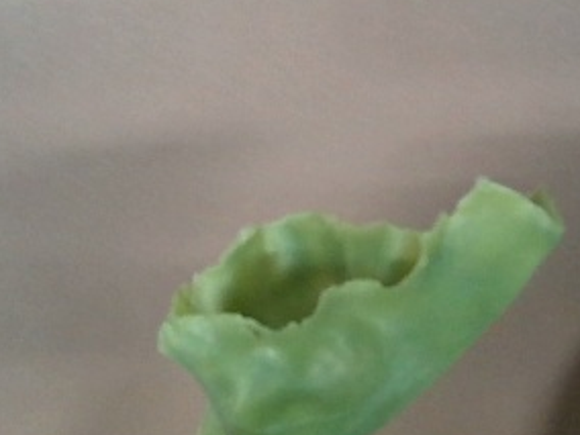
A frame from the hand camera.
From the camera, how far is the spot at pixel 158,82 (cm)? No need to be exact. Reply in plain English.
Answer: The spot at pixel 158,82 is at a depth of 25 cm.
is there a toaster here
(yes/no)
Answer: no
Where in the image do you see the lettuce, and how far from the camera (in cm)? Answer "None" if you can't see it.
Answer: 352,340, 12 cm
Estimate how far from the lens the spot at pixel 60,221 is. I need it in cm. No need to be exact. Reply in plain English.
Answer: The spot at pixel 60,221 appears at a camera distance of 26 cm.
